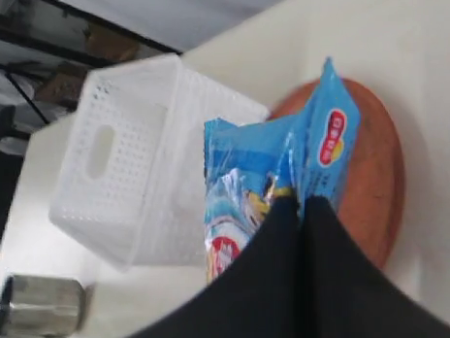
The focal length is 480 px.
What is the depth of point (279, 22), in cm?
40.7
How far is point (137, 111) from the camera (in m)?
0.51
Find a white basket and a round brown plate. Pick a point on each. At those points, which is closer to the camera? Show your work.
White basket: pixel (128, 198), depth ~ 50.2 cm
Round brown plate: pixel (371, 205), depth ~ 26.9 cm
Compare the depths: 26.9 < 50.2
Closer: round brown plate
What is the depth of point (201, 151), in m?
0.34
